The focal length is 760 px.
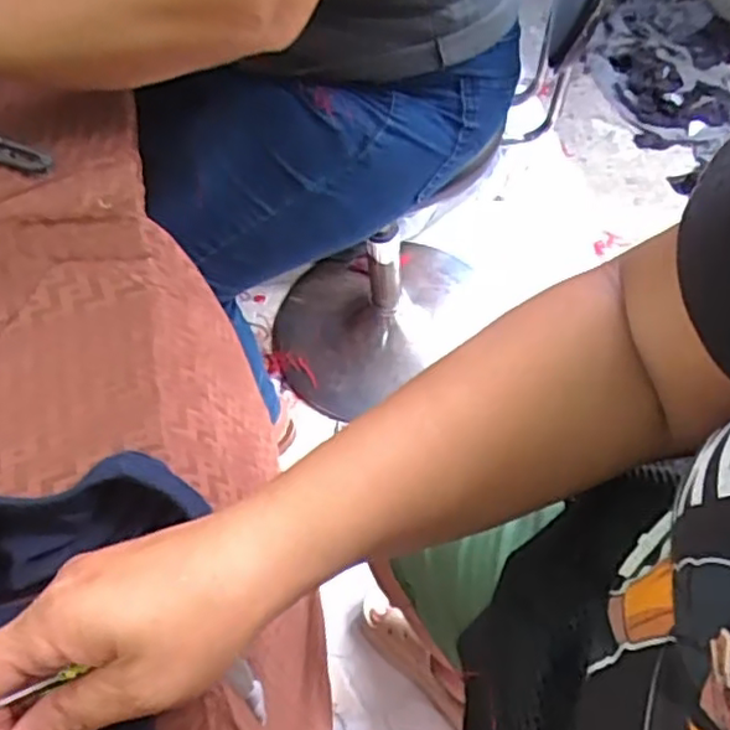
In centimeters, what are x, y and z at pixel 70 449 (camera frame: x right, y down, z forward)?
(-16.3, 4.6, 42.3)

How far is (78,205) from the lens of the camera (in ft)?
1.766

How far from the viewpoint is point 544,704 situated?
0.320m

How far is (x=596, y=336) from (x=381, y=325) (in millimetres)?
888

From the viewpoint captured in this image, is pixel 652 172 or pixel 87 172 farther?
pixel 652 172

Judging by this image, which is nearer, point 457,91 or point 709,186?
point 709,186

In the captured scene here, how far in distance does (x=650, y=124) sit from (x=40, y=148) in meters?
1.335

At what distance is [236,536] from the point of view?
281 millimetres

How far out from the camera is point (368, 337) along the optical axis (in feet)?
3.948

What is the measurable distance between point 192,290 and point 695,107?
1391mm

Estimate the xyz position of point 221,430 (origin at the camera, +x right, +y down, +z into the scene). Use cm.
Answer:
(-9.1, 4.1, 48.2)

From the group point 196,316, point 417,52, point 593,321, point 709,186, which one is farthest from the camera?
point 417,52

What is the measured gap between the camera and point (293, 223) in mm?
741

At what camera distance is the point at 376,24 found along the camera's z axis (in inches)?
26.19

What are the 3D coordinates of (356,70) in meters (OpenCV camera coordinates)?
(-0.008, -0.278, 0.698)

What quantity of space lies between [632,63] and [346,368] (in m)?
1.082

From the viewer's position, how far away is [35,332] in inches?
18.64

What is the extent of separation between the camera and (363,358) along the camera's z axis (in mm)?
1196

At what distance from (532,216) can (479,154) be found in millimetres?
731

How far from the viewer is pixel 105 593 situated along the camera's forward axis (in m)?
0.264

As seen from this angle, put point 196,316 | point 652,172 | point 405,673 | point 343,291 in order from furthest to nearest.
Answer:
point 652,172
point 343,291
point 405,673
point 196,316

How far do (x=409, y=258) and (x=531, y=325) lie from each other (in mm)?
1028

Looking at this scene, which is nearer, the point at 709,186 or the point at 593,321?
the point at 709,186
